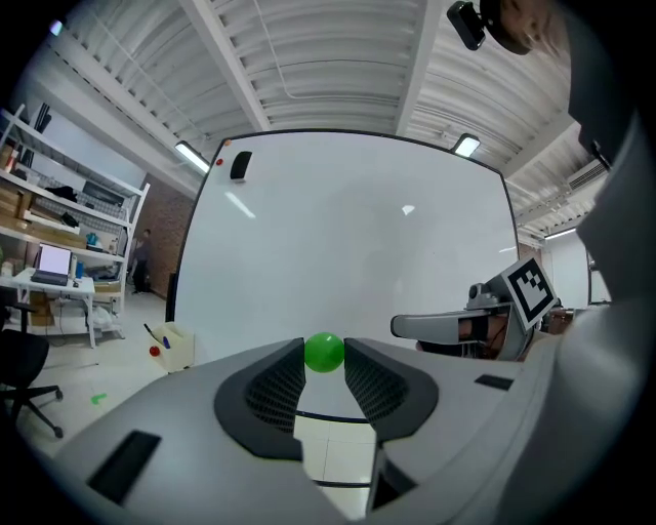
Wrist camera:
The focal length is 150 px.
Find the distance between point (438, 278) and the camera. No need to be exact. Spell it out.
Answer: thirty-six centimetres
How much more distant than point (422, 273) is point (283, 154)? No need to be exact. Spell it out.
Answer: eight centimetres
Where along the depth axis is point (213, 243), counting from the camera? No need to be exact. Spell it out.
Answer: forty-one centimetres
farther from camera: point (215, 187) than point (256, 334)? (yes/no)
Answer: yes
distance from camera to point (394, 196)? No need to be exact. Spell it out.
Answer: forty centimetres
